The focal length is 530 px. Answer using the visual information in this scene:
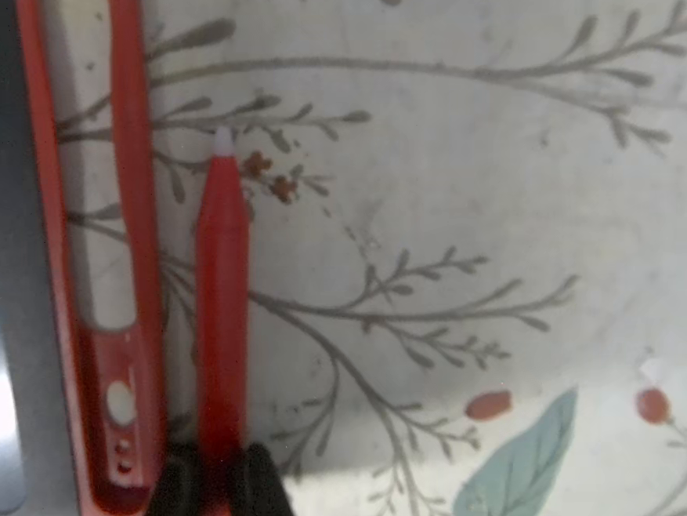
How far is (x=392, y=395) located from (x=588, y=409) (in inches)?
1.46

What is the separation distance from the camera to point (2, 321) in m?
0.078

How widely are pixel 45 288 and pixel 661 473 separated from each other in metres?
0.119

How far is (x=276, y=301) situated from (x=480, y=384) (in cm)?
4.1

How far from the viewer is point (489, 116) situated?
0.087 meters

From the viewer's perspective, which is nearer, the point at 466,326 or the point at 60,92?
the point at 60,92

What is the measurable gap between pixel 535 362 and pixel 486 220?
1.10 inches

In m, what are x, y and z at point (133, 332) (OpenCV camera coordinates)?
(-0.035, 0.012, 0.085)

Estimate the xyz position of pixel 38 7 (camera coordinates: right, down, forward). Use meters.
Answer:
(-0.042, -0.033, 0.063)

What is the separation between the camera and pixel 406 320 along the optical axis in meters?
0.097

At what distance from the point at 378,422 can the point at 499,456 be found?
0.025 m

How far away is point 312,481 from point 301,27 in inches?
3.00

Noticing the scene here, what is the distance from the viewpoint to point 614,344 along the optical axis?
0.109 metres

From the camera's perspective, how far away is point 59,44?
0.216 feet

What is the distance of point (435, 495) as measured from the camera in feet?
0.372

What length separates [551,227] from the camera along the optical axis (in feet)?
0.318

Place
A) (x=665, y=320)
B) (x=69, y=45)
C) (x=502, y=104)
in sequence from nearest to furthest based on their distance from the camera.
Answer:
(x=69, y=45)
(x=502, y=104)
(x=665, y=320)

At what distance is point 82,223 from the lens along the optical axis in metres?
0.077

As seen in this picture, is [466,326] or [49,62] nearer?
[49,62]

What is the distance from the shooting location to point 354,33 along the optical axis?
0.077 m

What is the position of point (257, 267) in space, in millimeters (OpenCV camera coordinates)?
(-15, 1, 87)

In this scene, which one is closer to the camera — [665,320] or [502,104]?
[502,104]

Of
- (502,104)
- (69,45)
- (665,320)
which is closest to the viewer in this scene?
(69,45)
